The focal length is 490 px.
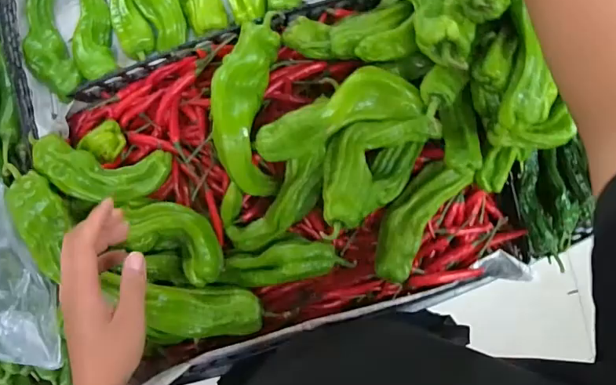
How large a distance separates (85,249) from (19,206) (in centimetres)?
13.3

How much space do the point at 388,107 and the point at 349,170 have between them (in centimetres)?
6.6

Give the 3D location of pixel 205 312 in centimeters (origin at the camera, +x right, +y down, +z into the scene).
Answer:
(-10.3, 12.0, 46.9)

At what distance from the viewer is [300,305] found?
50.5cm

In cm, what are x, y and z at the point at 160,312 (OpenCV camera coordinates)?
(-14.5, 11.9, 45.0)

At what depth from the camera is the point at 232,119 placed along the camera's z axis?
1.362ft

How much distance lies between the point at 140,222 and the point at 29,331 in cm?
17.9

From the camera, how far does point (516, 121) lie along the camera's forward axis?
1.251ft

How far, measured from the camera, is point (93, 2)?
501 millimetres

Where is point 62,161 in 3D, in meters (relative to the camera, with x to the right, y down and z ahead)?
(-0.242, -0.027, 0.432)

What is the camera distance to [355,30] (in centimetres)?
42.3

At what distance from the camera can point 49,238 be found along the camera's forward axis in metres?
0.42

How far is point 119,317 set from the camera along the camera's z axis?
0.35 metres

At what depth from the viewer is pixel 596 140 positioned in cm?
25.2

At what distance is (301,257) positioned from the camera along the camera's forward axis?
18.00 inches
